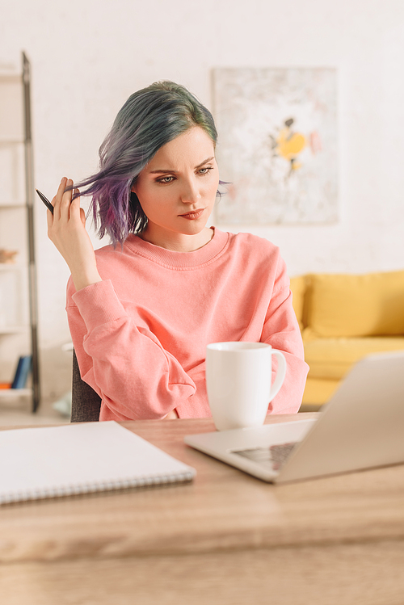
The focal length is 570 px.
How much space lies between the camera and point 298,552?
37 cm

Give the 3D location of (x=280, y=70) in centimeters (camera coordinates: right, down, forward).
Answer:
(51, -151, 371)

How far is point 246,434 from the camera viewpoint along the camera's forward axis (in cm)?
58

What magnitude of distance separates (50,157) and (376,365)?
11.7ft

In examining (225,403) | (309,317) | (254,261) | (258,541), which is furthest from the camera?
(309,317)

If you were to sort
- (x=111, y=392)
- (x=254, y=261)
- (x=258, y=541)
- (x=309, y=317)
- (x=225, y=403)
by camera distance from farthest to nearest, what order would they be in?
(x=309, y=317)
(x=254, y=261)
(x=111, y=392)
(x=225, y=403)
(x=258, y=541)

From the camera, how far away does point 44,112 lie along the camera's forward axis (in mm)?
3633

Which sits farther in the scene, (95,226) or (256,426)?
(95,226)

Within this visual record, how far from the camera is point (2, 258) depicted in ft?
11.3

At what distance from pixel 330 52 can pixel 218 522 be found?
393cm

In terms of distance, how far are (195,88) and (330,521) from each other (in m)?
3.68

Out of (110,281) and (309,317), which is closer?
(110,281)

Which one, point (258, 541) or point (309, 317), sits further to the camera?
point (309, 317)

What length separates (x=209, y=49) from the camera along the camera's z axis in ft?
12.1

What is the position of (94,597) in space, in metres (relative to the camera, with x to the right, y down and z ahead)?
(-0.07, 0.18, 0.36)

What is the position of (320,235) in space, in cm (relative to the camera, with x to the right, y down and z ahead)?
(79, -45, 382)

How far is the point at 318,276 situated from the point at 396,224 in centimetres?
89

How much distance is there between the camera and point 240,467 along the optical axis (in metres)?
0.47

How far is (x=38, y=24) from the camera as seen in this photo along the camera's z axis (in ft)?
11.8

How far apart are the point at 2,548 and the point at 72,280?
0.64 metres

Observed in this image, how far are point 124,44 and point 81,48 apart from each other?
10.9 inches

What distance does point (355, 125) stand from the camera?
3805mm

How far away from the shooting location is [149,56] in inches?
144
